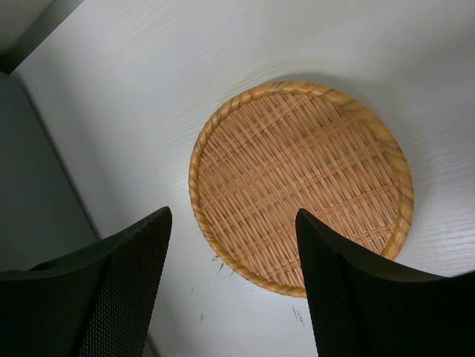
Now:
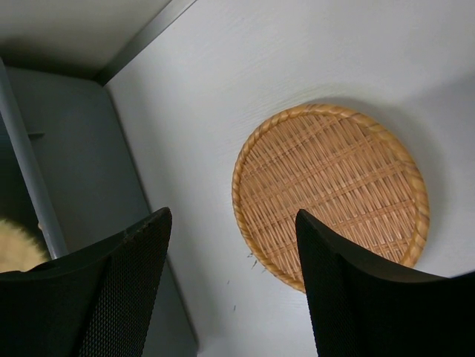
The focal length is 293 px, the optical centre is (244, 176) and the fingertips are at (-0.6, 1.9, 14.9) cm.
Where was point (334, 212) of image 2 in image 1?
[308, 202]
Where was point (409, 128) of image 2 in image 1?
[385, 104]
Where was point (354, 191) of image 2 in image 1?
[329, 178]
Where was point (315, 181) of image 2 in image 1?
[285, 169]
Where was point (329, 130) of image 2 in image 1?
[299, 111]
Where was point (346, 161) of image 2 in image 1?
[319, 145]
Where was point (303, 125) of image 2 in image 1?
[269, 107]
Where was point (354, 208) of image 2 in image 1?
[330, 197]
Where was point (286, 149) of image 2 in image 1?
[249, 135]
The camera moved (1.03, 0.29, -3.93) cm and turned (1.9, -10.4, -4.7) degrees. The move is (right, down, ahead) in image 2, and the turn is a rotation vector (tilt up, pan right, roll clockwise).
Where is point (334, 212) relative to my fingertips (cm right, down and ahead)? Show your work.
Match in image 1: (308, 202)
Lens distortion: small
With the camera's turn undone = (308, 202) rotated by (-1.9, 10.4, 4.7) degrees = (364, 221)
Parallax in x = 364 - 334 = 30 px
Pixels from centre = 364 - 244 = 120 px
Depth = (focal length * move right - pixels from centre * move ahead) / parallax = (293 * 1.03 - 120 * (-3.93)) / 30 = (301.79 - (-471.6)) / 30 = 773.39 / 30 = 25.8 cm
Right of the camera = (x - centre x) * depth / focal length = (334 - 244) * 25.8 / 293 = 7.9 cm
Down from the camera = (y - centre y) * depth / focal length = (212 - 176) * 25.8 / 293 = 3.2 cm
From the fingertips = (right, down, depth) - fingertips = (7.9, 3.2, 25.8) - (-0.6, 1.9, 14.9) = (8.5, 1.3, 10.9) cm
Between the fingers? no
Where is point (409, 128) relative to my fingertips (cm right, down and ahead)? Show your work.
Match in image 1: (385, 104)
Lens distortion: small
With the camera's turn undone = (385, 104) rotated by (-1.9, 10.4, 4.7) degrees = (462, 122)
Parallax in x = 462 - 409 = 53 px
Pixels from centre = 462 - 244 = 218 px
Depth = (focal length * move right - pixels from centre * move ahead) / parallax = (293 * 1.03 - 218 * (-3.93)) / 53 = (301.79 - (-856.74)) / 53 = 1158.53 / 53 = 21.9 cm
Right of the camera ~ 12.5 cm
Down from the camera ~ -3.6 cm
From the fingertips = (right, down, depth) - fingertips = (12.5, -3.6, 21.9) - (-0.6, 1.9, 14.9) = (13.1, -5.5, 7.0) cm
Between the fingers? no
